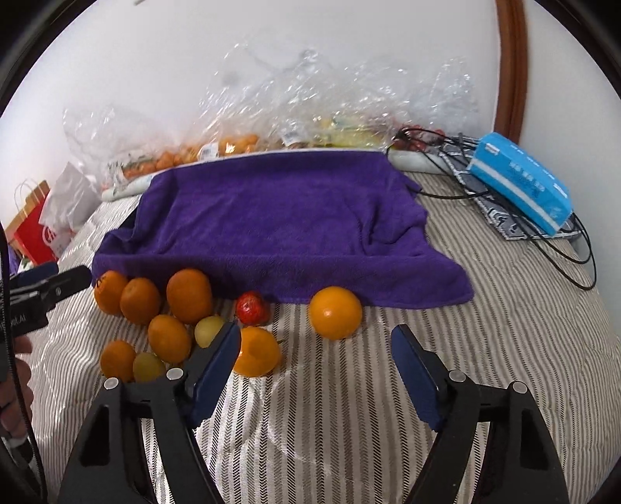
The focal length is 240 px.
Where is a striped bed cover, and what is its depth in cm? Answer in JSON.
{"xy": [330, 427], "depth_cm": 11.6}
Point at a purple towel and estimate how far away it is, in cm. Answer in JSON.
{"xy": [285, 226], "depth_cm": 23.9}
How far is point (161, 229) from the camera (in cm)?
25.9
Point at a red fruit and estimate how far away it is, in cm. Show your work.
Pixel: (251, 307)
Edge pixels: (235, 308), (269, 308)
Size in pixels = 269 - 235 = 34 px
True size: about 2.4 cm
Distance = focal length * true size / size in pixels = 240 * 2.4 / 34 = 16.9 cm
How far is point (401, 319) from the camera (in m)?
0.16
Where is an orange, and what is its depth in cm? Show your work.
Pixel: (335, 310)
Edge pixels: (308, 313), (362, 313)
Size in pixels = 362 - 308 = 54 px
True size: about 3.4 cm
Distance = focal length * true size / size in pixels = 240 * 3.4 / 54 = 15.1 cm
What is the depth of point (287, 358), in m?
0.15
